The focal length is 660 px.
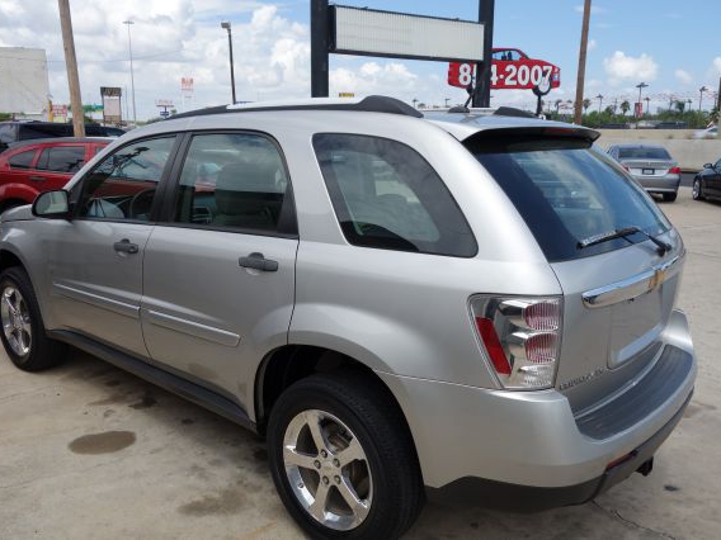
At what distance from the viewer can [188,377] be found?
3.26 meters

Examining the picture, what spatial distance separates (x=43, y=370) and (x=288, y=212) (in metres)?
2.81

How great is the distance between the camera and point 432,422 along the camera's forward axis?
222 centimetres

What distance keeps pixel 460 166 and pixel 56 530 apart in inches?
88.0

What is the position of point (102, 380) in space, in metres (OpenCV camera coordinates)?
(-1.73, 0.75, 4.42)

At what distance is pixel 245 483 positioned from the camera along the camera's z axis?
10.4ft

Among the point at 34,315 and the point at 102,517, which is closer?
the point at 102,517

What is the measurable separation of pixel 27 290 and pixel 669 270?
3786 mm

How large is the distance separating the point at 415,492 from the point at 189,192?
181cm

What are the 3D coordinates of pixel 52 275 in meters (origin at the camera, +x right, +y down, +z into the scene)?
(-1.88, 0.03, 4.02)

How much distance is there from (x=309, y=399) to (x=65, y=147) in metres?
7.64

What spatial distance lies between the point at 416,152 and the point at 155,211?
1.58 meters

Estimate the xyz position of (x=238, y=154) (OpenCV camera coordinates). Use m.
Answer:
(-0.57, -0.54, 3.05)

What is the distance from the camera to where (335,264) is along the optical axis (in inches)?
97.3

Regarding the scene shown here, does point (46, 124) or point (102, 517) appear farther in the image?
point (46, 124)

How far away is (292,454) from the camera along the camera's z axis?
2692mm

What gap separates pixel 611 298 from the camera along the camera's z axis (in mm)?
2238

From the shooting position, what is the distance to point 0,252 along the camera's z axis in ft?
15.0

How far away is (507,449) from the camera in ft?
6.94

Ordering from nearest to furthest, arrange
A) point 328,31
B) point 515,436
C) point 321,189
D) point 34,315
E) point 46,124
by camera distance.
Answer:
point 515,436 → point 321,189 → point 34,315 → point 328,31 → point 46,124

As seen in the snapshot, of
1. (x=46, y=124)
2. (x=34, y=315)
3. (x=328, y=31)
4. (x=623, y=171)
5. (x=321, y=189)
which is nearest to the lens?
(x=321, y=189)

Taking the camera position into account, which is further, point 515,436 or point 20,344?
point 20,344

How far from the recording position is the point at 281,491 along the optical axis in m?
2.79
